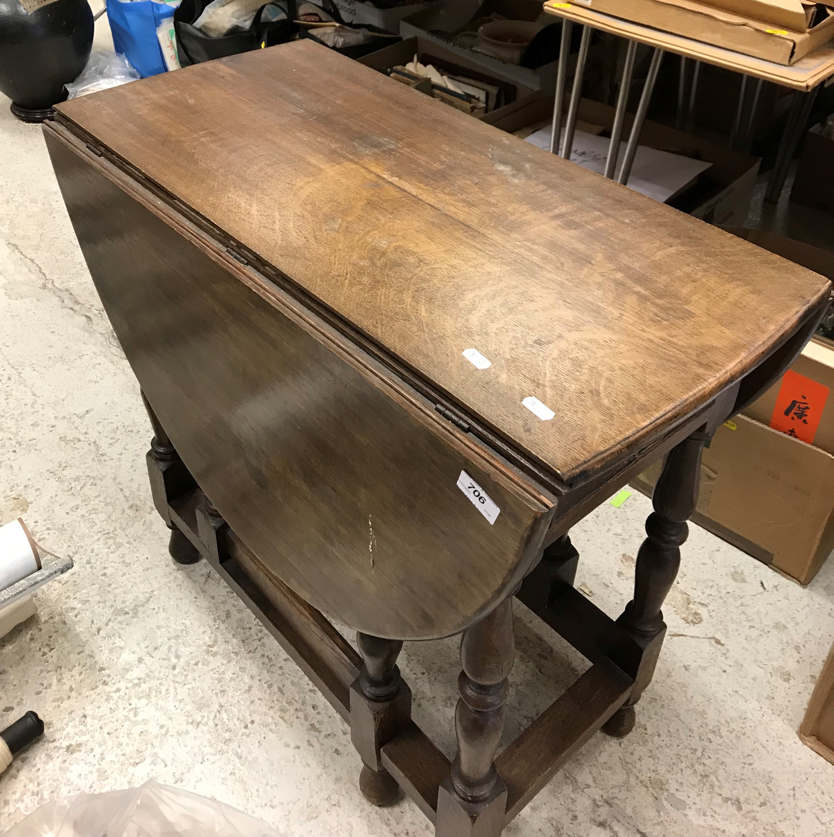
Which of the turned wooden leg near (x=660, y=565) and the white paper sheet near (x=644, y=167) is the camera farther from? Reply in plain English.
Looks like the white paper sheet.
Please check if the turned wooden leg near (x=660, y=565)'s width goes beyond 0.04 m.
Yes
